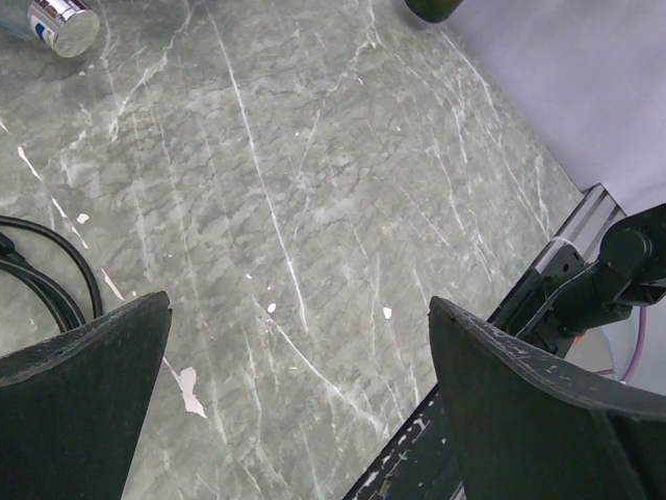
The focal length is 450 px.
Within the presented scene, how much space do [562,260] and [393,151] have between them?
24.8 centimetres

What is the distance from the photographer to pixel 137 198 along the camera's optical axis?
1.029 ft

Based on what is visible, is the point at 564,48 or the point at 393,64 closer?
the point at 393,64

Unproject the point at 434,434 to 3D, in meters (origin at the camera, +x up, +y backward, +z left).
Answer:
(-0.148, -0.361, -0.081)

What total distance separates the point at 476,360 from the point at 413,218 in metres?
0.352

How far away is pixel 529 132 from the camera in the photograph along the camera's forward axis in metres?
0.648

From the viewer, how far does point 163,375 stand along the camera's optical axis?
0.277 m

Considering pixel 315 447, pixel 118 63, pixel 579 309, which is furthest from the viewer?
pixel 579 309

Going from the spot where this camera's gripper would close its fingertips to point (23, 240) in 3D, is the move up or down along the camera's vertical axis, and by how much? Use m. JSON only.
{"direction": "up", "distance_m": 0.024}

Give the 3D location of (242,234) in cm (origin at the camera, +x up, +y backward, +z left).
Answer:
(1.2, -34.6, 7.0)

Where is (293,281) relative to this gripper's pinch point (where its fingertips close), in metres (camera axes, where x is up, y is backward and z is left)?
(-0.006, -0.203, 0.019)

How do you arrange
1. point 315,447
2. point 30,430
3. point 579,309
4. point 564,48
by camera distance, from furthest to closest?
1. point 564,48
2. point 579,309
3. point 315,447
4. point 30,430

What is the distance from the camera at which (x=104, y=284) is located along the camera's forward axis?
280 millimetres

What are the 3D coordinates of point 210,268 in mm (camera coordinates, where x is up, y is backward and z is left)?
(-13, -321, 88)

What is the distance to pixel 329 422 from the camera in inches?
12.63

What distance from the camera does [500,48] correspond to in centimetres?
67.9

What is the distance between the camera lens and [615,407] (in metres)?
0.063

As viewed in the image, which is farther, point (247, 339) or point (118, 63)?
point (118, 63)

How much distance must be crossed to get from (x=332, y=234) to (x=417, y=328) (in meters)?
0.111

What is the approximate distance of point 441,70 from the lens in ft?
1.946

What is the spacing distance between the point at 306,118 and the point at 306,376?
242 mm

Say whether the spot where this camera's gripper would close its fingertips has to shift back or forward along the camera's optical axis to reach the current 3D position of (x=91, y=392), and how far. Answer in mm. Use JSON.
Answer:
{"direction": "back", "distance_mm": 54}

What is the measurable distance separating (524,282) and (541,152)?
24.0 centimetres

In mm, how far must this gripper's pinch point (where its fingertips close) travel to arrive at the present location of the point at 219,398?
171

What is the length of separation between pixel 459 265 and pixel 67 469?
414mm

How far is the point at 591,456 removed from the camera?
6.3 cm

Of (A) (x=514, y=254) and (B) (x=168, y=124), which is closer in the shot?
(B) (x=168, y=124)
